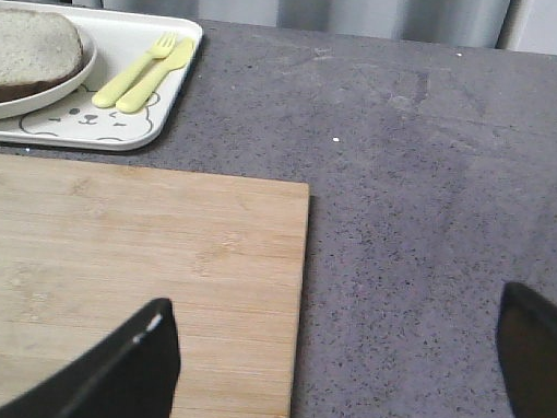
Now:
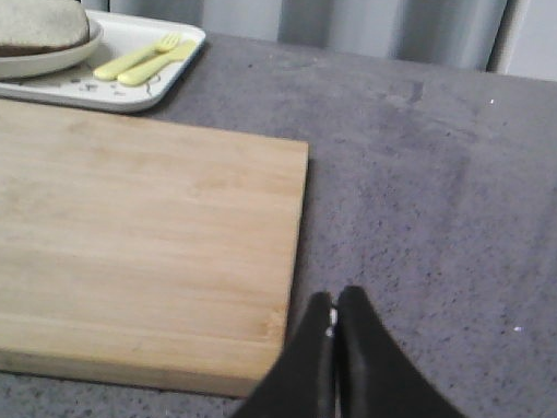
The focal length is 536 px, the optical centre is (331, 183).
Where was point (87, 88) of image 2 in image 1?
[87, 120]
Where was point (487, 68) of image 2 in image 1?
[498, 42]
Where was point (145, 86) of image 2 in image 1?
[145, 112]
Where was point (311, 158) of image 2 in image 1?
[313, 196]
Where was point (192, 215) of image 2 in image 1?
[197, 297]
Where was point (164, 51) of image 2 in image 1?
[161, 58]
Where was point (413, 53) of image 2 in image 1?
[420, 29]
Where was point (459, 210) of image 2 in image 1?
[458, 253]
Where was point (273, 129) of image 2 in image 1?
[274, 158]
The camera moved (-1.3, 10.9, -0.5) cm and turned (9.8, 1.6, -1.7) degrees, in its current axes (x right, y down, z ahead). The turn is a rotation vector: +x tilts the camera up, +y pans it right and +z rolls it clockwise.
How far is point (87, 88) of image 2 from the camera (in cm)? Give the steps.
In image 1: (87, 120)
Lens distortion: small
Without the rotation = (87, 120) rotated by (-9.8, -1.6, 1.7) degrees = (71, 204)
Disparity in y = 204 - 88 = 116 px
Pixels from centre = 204 - 183 = 21 px
Depth = (focal length * move down - pixels from centre * move ahead) / disparity = (536 * 10.9 - 21 * (-0.5)) / 116 = (5842.4 - (-10.5)) / 116 = 5852.9 / 116 = 50.5 cm
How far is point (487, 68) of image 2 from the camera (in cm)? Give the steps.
In image 1: (498, 42)
Lens distortion: small
Without the rotation = (498, 42) rotated by (-9.8, -1.6, 1.7) degrees = (480, 142)
Disparity in y = 142 - 68 = 74 px
Pixels from centre = 142 - 183 = -41 px
Depth = (focal length * move down - pixels from centre * move ahead) / disparity = (536 * 10.9 - (-41) * (-0.5)) / 74 = (5842.4 - 20.5) / 74 = 5821.9 / 74 = 78.7 cm
